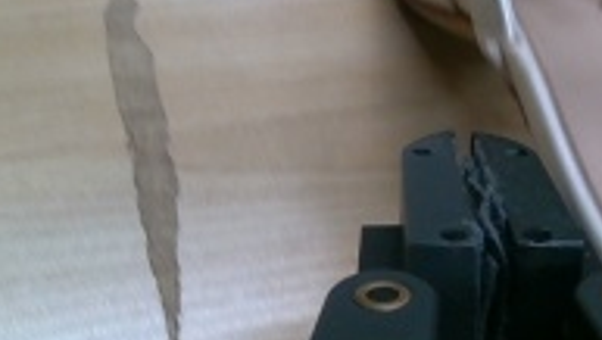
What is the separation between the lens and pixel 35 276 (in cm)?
13.0

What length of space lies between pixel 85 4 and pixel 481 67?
0.100 meters

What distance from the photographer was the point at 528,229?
0.080 meters

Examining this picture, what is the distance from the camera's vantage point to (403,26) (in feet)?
0.597

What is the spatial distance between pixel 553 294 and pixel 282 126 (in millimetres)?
91

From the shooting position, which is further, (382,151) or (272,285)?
(382,151)

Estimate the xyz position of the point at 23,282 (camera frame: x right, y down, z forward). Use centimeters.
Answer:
(-4.9, 2.0, 13.0)

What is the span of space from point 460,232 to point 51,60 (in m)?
0.104

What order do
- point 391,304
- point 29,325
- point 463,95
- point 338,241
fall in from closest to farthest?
1. point 391,304
2. point 29,325
3. point 338,241
4. point 463,95

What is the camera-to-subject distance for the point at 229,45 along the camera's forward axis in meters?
0.165

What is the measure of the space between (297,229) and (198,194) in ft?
0.072

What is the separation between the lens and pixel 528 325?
7.9cm

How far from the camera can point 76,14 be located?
158 mm

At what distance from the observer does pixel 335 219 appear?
0.493 ft

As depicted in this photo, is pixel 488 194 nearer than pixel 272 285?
Yes

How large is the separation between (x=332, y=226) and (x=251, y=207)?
1.8 centimetres

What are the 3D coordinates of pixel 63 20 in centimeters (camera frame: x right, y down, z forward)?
(-5.1, -3.3, 15.7)

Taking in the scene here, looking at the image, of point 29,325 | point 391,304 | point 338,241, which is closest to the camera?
point 391,304

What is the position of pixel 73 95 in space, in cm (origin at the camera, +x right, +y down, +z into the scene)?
(-4.7, -1.6, 14.9)

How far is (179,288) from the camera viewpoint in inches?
5.33

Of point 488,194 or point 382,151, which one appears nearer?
point 488,194

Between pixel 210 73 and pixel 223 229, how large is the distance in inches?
1.51

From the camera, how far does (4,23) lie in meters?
0.153
